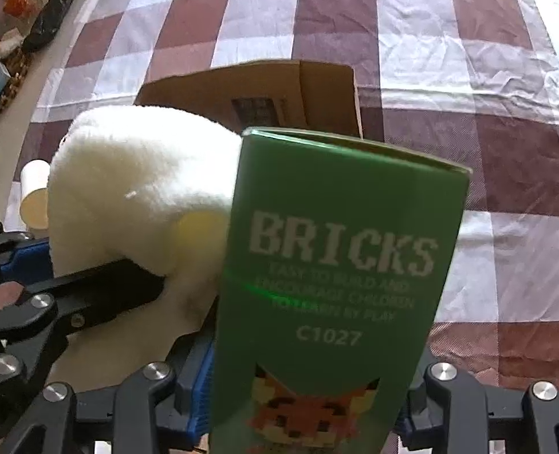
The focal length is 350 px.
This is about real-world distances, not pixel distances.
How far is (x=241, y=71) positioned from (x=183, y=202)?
0.121 m

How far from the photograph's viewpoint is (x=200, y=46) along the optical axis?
398 millimetres

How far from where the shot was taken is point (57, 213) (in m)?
0.109

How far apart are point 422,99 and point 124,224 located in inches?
12.16

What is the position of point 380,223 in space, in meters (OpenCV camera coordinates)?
(0.018, -0.001, 0.062)

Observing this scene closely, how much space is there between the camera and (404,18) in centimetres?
33.5

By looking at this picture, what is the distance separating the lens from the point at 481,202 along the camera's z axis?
0.283 meters

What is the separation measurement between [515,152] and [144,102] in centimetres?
32.6

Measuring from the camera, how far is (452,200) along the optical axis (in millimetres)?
60

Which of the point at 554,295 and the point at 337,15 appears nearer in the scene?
the point at 554,295

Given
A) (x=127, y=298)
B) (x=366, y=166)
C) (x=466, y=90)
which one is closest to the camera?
(x=366, y=166)

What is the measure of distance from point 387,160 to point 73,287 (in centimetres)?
10.6

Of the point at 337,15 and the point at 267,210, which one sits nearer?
the point at 267,210

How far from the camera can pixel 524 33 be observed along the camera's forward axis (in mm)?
295

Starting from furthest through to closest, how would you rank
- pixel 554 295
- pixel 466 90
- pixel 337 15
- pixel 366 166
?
pixel 337 15, pixel 466 90, pixel 554 295, pixel 366 166

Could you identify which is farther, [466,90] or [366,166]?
[466,90]

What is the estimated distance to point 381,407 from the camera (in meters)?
0.073

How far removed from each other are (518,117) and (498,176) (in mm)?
73

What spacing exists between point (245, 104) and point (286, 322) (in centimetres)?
18.4

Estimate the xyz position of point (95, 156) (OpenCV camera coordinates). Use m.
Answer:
(-0.062, -0.023, 0.106)

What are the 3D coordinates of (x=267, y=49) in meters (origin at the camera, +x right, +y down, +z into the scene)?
(-0.015, -0.204, 0.370)

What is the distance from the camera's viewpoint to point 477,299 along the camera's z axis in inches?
10.63

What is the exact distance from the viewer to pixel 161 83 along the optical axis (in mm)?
202
